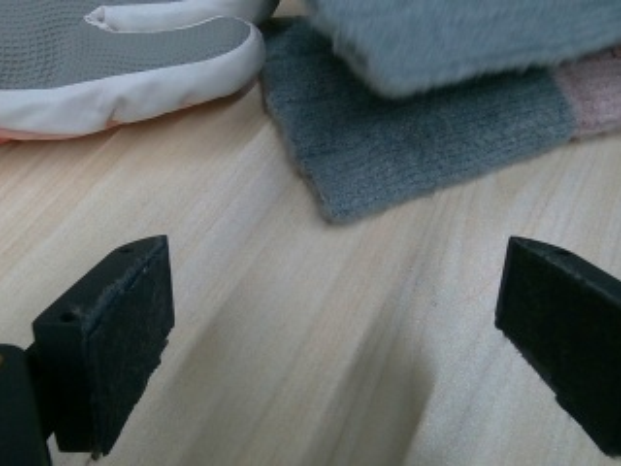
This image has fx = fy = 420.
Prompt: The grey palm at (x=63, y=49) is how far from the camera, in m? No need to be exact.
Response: 0.12 meters

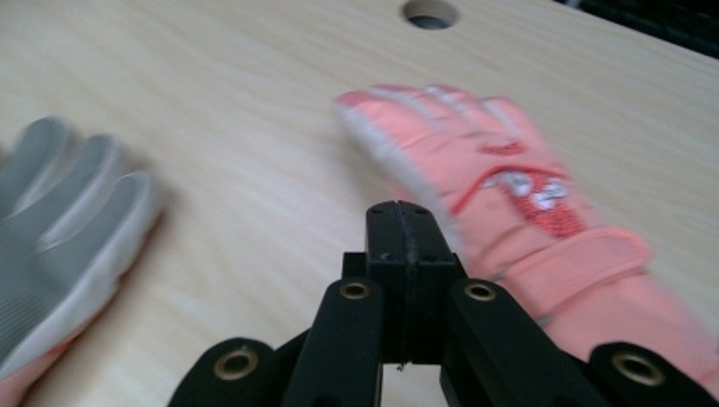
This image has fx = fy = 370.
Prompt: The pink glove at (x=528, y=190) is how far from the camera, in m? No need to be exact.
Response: 0.17 meters

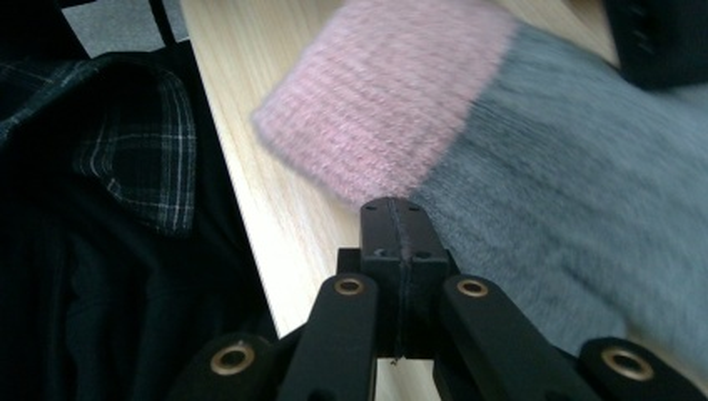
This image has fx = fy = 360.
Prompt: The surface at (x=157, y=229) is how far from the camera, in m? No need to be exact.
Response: 0.22 meters

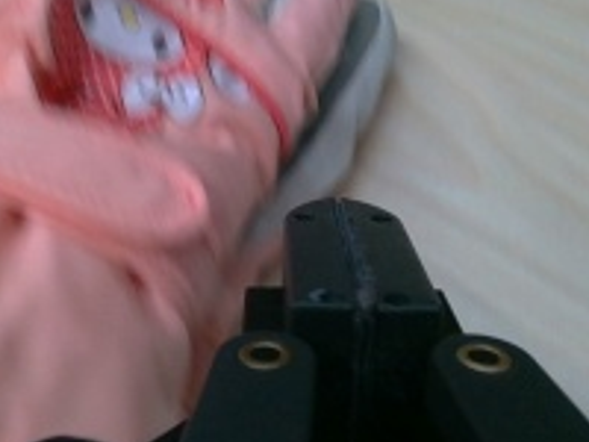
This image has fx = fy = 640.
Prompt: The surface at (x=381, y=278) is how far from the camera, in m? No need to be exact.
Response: 0.08 meters

